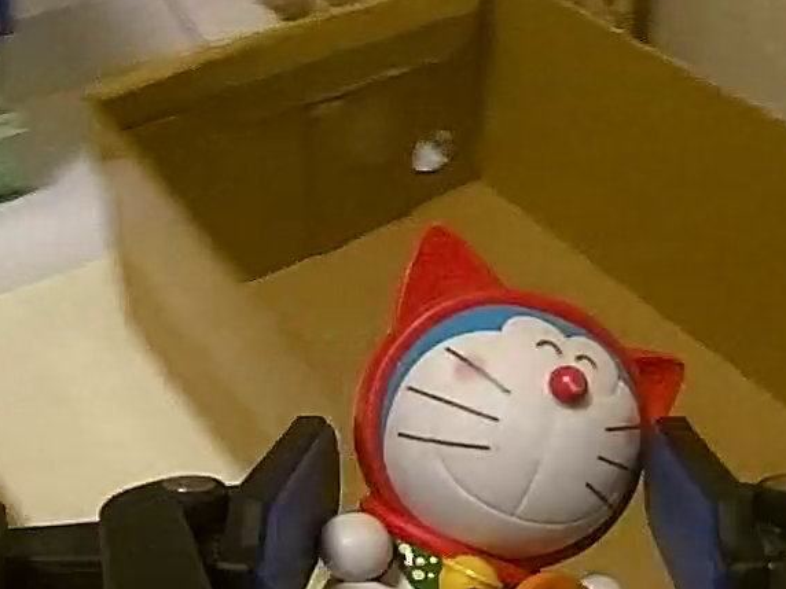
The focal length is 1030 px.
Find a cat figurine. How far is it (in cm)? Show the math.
Location: (500, 418)
Endpoints: (356, 451), (617, 516)
Span in the image = √((617 - 356)² + (516 - 451)²) = 269 px
Real span ≈ 3.8 cm
Distance = focal length · real span / span in the image = 1030 · 3.8 / 269 = 14.6 cm
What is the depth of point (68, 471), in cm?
38.7
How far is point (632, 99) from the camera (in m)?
0.45
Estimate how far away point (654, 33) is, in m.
1.08
